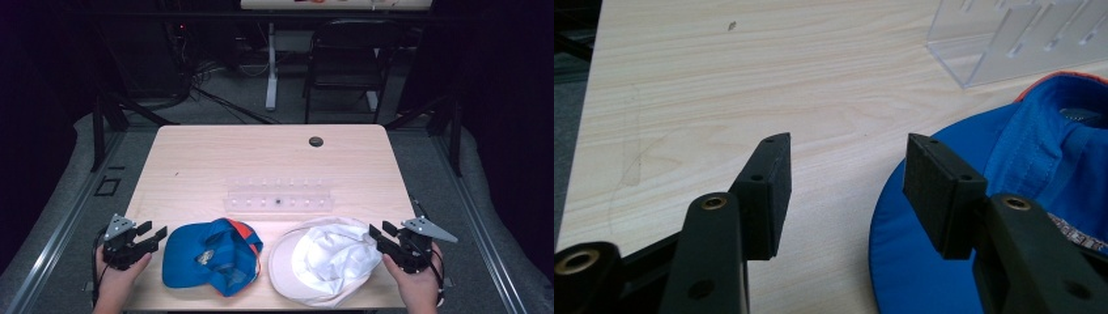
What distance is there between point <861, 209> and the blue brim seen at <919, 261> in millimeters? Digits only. 43
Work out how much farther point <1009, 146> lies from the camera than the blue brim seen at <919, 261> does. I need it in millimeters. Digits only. 23
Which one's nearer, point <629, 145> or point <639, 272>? point <639, 272>
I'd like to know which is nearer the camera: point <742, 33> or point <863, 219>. point <863, 219>
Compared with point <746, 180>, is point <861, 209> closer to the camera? no
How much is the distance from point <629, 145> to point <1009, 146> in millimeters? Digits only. 232
